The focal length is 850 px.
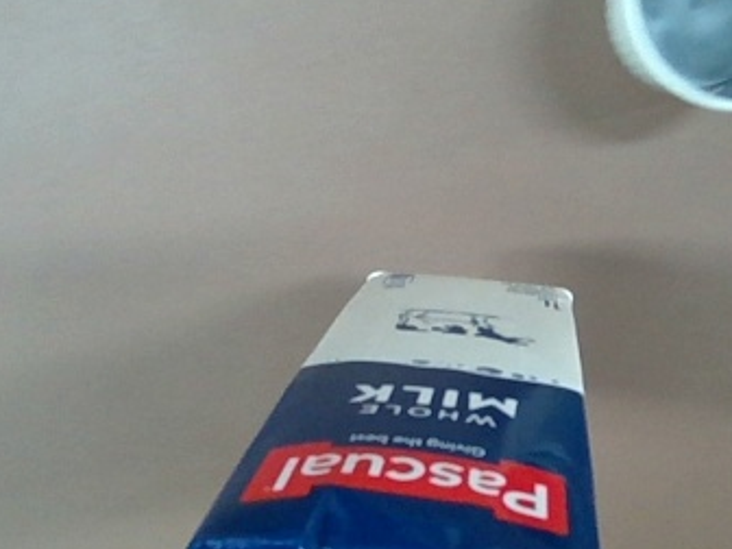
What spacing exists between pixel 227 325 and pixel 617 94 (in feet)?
0.725

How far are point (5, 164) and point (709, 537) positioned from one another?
40.6cm

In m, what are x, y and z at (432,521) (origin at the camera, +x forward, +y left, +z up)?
(0.136, -0.011, -0.041)

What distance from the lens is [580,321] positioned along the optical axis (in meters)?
0.406

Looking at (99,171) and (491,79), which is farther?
(99,171)

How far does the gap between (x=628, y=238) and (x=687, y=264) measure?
31mm

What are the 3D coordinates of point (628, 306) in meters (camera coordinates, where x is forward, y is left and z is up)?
(0.400, -0.127, -0.015)

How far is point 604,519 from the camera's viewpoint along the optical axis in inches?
16.81

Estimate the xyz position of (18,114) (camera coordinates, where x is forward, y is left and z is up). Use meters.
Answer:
(0.436, 0.167, 0.076)

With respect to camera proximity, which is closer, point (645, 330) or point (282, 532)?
point (282, 532)

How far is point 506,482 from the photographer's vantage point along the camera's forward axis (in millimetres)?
147

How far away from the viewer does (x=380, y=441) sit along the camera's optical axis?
0.531 ft

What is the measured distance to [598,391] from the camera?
413 millimetres

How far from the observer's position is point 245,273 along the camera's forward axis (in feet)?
1.419

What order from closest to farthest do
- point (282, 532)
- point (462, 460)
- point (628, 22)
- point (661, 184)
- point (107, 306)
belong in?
point (282, 532)
point (462, 460)
point (628, 22)
point (661, 184)
point (107, 306)

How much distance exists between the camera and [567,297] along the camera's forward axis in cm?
25.8

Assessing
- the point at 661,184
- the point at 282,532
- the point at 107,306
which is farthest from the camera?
the point at 107,306

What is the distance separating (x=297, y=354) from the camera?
0.437 meters

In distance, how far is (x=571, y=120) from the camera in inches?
15.21

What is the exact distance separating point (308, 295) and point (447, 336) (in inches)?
8.56

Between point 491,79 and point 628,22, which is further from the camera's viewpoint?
point 491,79

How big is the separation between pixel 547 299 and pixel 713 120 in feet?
0.575

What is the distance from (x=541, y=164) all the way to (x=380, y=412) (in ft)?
0.806
